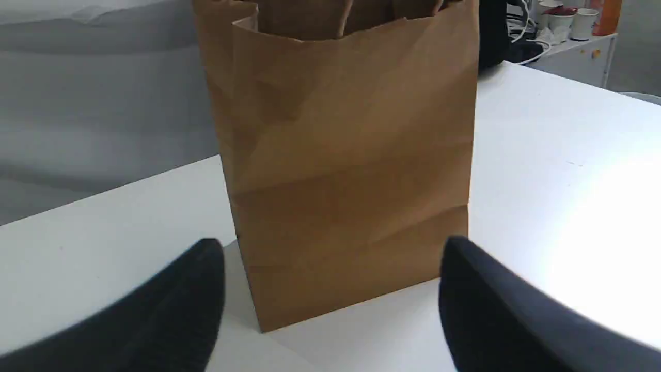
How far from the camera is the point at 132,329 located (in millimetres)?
74

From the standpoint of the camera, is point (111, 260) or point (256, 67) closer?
point (256, 67)

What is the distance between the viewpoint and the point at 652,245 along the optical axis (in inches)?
17.76

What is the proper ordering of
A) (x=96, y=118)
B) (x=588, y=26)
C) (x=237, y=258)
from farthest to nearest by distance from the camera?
1. (x=588, y=26)
2. (x=96, y=118)
3. (x=237, y=258)

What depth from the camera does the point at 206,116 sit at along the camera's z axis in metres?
1.147

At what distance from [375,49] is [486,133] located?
434 millimetres

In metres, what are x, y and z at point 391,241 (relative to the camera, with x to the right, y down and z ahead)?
(0.057, 0.070, 0.399)

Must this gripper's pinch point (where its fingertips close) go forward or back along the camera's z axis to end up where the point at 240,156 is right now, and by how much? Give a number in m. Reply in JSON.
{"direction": "forward", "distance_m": 0.208}

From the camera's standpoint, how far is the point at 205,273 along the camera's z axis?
10.4cm

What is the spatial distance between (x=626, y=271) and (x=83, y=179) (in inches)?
40.26

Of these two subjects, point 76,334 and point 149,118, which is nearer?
point 76,334

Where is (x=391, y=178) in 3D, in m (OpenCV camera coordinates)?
(0.052, 0.015, 0.366)

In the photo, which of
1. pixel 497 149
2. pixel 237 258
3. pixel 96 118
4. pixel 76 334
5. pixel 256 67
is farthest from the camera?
pixel 96 118

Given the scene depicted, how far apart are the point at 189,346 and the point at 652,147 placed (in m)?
0.689

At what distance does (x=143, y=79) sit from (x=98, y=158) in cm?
20.6

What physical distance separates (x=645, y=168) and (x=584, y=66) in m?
1.085

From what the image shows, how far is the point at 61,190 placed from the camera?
1028 millimetres

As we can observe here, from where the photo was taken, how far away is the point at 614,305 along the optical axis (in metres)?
0.393

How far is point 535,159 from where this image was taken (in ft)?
1.995

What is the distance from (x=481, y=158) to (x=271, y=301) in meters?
0.362

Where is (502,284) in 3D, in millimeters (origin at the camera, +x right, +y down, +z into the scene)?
(34, 24, 90)

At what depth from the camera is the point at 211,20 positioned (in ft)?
1.166

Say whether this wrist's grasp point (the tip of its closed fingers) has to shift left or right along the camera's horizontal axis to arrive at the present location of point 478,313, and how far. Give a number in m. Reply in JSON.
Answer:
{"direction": "right", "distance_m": 0.029}

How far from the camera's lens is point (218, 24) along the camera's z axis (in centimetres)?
35.1

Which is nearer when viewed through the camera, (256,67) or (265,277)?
(256,67)

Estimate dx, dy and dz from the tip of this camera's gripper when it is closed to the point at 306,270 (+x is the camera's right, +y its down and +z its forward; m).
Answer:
(-0.017, 0.062, 0.262)

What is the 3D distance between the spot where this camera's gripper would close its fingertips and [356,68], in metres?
0.200
